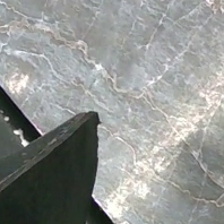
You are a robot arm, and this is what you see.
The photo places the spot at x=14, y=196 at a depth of 9.5 centimeters.
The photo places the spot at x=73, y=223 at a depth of 13.0 centimeters.
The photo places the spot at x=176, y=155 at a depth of 18.6 centimeters.
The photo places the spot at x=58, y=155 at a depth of 11.7 centimeters.
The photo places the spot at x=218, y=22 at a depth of 18.4 centimeters.
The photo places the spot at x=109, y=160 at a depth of 20.0 centimeters.
